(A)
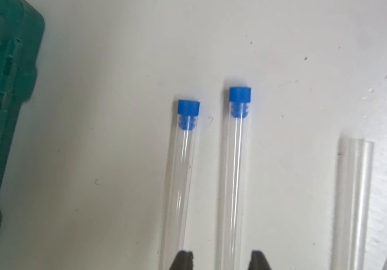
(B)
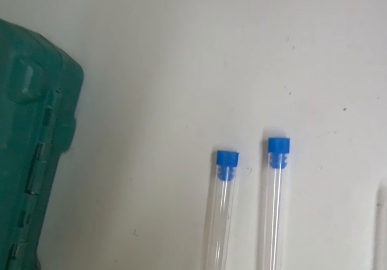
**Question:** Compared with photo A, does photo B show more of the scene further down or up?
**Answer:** up

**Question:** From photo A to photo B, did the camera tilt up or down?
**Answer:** up

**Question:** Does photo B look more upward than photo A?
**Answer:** yes

